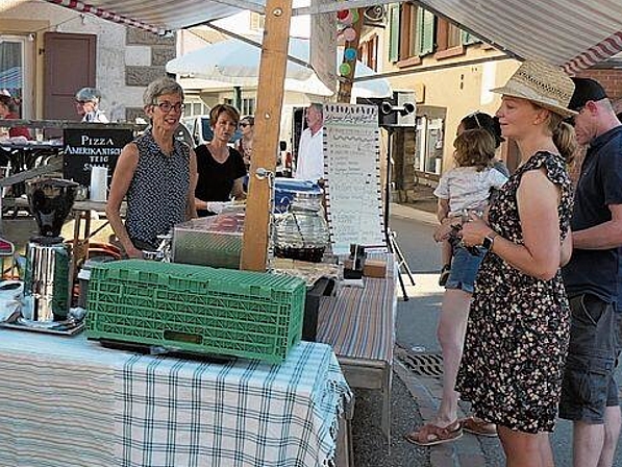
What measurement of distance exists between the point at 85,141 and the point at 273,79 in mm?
4845

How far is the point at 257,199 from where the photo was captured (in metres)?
2.45

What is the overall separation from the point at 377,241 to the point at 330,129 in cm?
61

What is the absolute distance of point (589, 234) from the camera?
3135 mm

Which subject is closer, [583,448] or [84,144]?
[583,448]

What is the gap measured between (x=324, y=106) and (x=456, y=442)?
1876 mm

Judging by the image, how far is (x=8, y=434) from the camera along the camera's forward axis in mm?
2068

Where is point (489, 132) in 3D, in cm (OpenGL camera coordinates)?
(94, 53, -432)

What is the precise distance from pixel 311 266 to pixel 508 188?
77 centimetres

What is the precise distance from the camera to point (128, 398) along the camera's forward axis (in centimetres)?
199

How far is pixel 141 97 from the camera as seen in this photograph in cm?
963

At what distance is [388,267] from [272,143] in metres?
1.83

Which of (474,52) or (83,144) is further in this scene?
(474,52)

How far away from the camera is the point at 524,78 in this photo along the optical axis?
2.72 meters

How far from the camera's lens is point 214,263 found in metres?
2.54

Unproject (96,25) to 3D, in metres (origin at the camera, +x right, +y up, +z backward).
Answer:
(-2.58, 2.50, -9.87)

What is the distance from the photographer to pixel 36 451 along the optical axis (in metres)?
2.06

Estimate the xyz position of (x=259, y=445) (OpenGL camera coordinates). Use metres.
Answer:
(-0.12, -0.51, -1.97)

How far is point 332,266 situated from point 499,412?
86 cm

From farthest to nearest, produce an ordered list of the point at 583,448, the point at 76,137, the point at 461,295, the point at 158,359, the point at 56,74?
the point at 56,74 > the point at 76,137 > the point at 461,295 > the point at 583,448 > the point at 158,359

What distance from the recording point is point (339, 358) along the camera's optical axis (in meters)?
2.40

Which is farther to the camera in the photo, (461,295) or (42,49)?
(42,49)

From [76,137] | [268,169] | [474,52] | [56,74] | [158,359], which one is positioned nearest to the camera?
[158,359]
